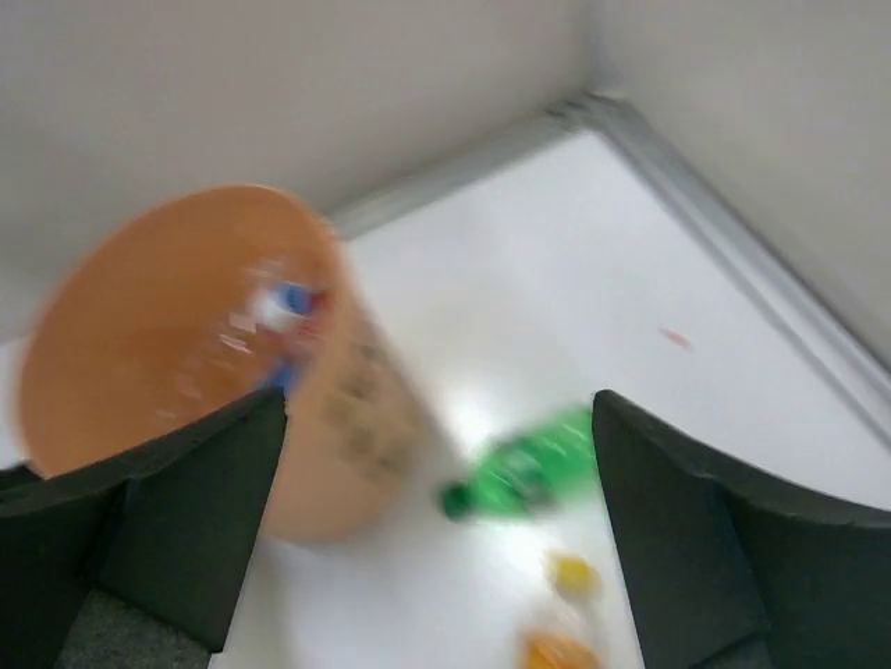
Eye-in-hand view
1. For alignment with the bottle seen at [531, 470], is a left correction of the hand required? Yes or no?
No.
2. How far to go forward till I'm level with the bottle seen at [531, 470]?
4.9 in.
